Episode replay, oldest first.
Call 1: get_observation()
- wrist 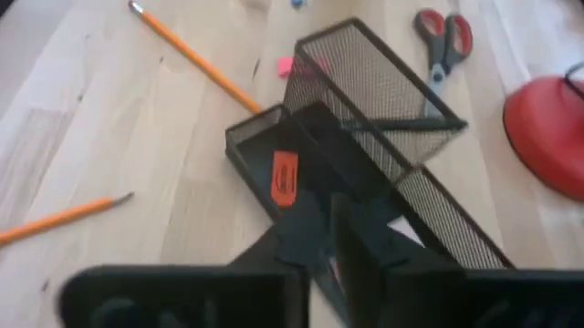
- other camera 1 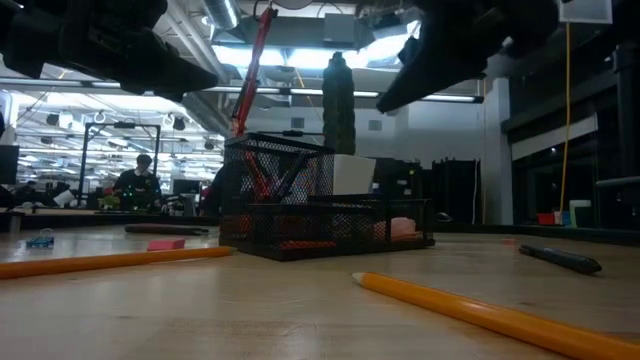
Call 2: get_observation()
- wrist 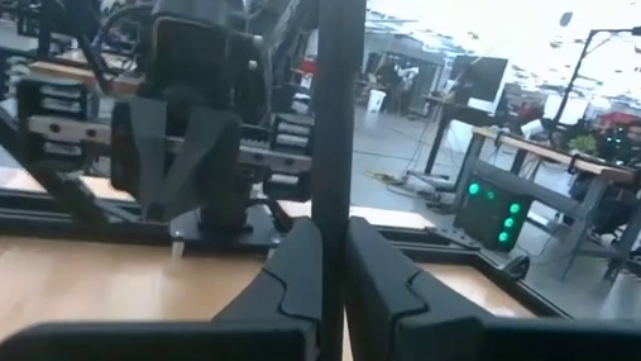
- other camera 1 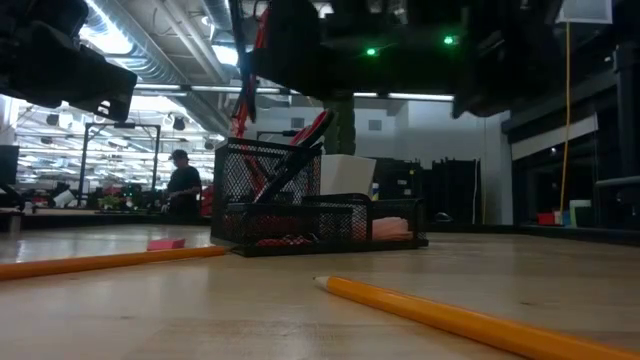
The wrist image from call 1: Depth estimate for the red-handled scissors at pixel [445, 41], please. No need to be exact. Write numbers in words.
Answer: Thirty-five centimetres
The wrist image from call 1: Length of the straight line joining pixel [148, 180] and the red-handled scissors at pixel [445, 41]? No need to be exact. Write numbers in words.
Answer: Thirty-six centimetres
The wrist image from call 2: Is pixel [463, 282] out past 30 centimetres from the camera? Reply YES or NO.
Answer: YES
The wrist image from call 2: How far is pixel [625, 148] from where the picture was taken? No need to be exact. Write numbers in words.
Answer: Three hundred twenty-one centimetres
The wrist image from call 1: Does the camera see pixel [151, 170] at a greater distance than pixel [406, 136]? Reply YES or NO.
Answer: YES
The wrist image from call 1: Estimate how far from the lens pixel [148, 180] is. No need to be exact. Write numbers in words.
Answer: Twenty-two centimetres
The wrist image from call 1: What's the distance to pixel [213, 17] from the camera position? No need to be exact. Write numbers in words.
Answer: Thirty-one centimetres
